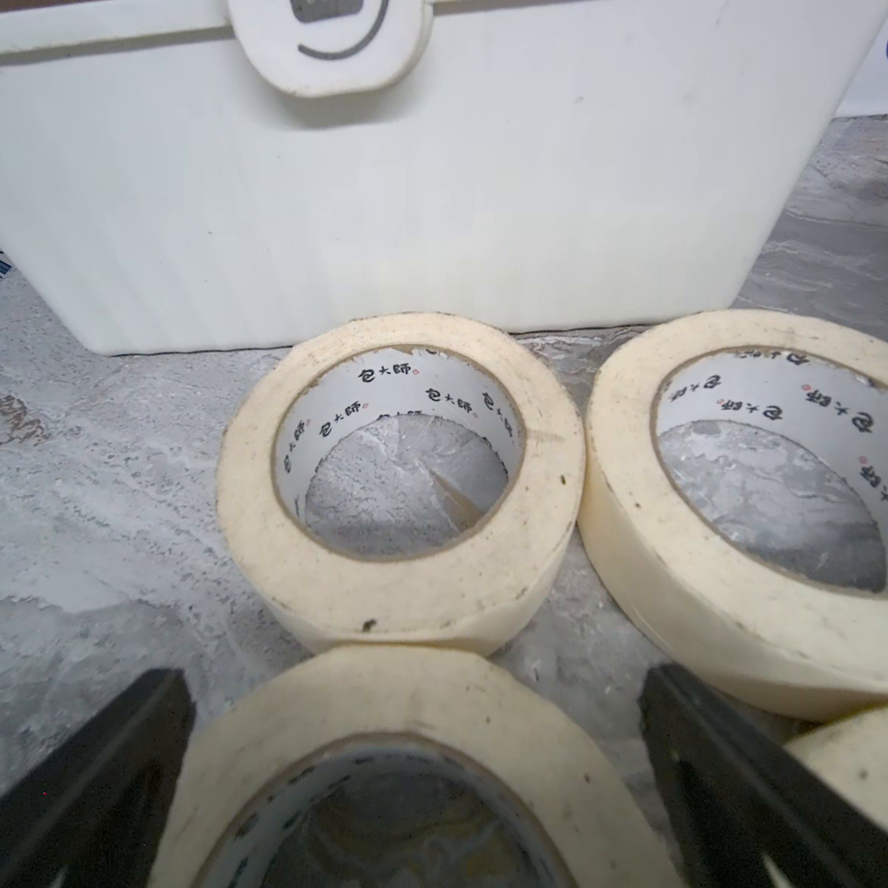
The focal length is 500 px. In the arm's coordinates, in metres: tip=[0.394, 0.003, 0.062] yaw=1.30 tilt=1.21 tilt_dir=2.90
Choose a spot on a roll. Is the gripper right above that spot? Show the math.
Roll: pixel (405, 739)
Going straight down, the gripper lands at: (420, 721)
Error right in the image ≈ -0.003 m
Error up in the image ≈ -0.003 m
Image right, in the arm's axes = (cos(yaw), sin(yaw)) = (cos(1.30), sin(1.30)) = (0.267, 0.964)
Image up, in the arm's axes = (-sin(yaw), cos(yaw)) = (-0.964, 0.267)
Move = error right × image right + error up × image up = -0.003 × (0.267, 0.964) + (-0.003) × (-0.964, 0.267) = (0.002, -0.004) m
Target = tip + move = (0.394, 0.003) + (0.002, -0.004) = (0.396, -0.001) m
Distance to move = √(0.002² + (-0.004)²) = 0.004 m
Lined up (within 0.02 m)? 0.004 < 0.02, so yes
